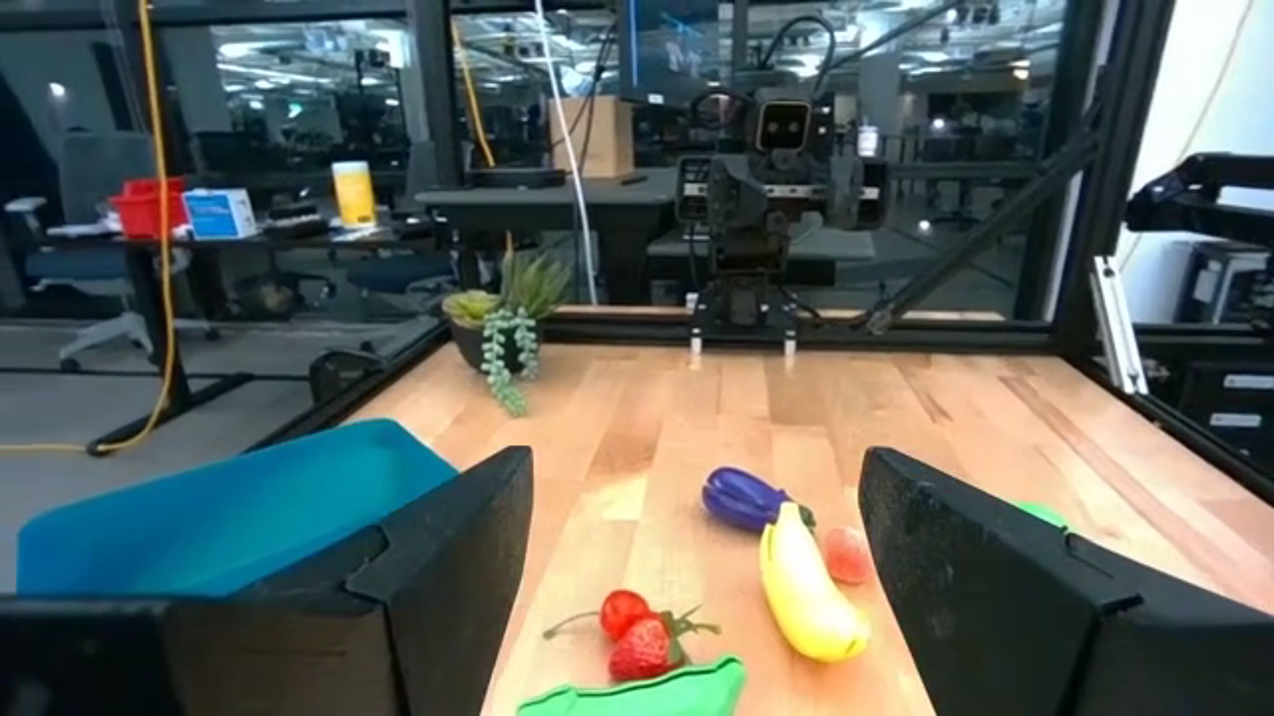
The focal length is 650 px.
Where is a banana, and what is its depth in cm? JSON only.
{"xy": [825, 629], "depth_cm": 28.5}
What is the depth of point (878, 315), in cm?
71.6
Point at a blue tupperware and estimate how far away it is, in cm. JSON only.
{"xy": [188, 536], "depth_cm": 36.7}
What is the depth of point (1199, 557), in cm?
37.6
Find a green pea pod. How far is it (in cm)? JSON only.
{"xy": [697, 689], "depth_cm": 25.7}
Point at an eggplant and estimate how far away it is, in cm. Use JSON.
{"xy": [741, 498], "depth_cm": 40.3}
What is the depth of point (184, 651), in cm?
3.6
